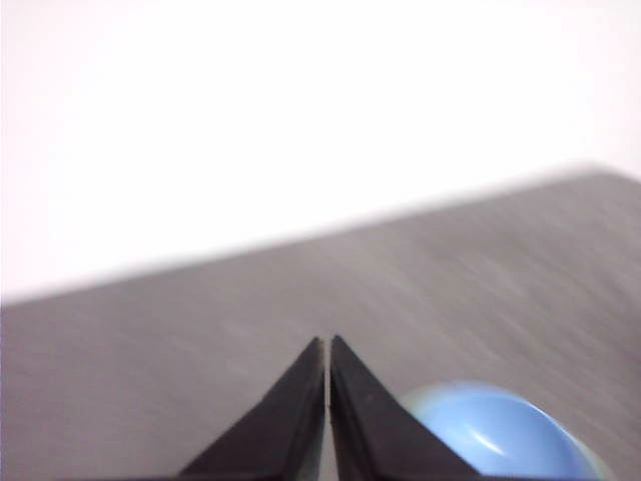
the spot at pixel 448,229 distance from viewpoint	0.850 meters
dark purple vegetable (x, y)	Can't see any dark purple vegetable
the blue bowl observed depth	0.428 meters
